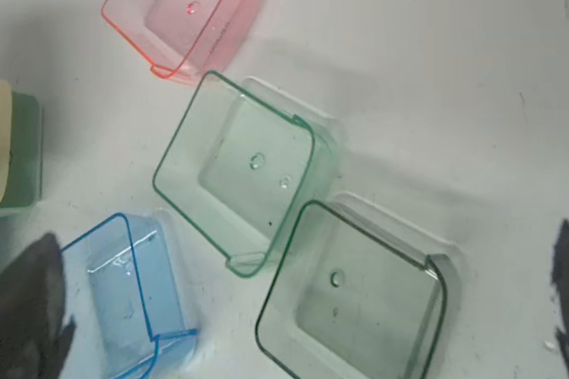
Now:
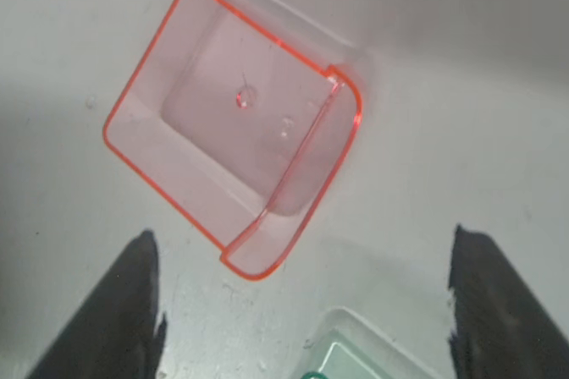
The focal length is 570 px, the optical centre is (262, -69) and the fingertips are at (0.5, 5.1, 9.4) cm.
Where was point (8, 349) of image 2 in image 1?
[56, 154]
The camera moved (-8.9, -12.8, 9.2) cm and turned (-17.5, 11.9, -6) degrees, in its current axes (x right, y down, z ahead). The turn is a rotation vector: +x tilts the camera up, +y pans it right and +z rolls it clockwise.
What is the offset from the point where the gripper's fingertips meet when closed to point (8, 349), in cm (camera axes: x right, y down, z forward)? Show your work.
Match in image 1: (56, 154)
Lens distortion: small
With the camera's turn undone = (56, 154) rotated by (17.5, -11.9, 6) degrees = (-87, -47)
Disparity in y = -47 - 349 = -396 px
Pixels from centre = -47 - (-69) = 22 px
Depth = (focal length × move down - pixels from centre × move ahead) / disparity = (570 × (-12.8) - 22 × 9.2) / (-396) = (-7296 - 202.4) / (-396) = -7498.4 / (-396) = 18.9 cm
Right of the camera ≈ -8.6 cm
Down from the camera ≈ 13.0 cm
From the fingertips = (right, down, depth) - fingertips = (-8.6, 13.0, 18.9) - (0.5, 5.1, 9.4) = (-9.1, 7.9, 9.5) cm
Would closing now pinch that exact spot? no
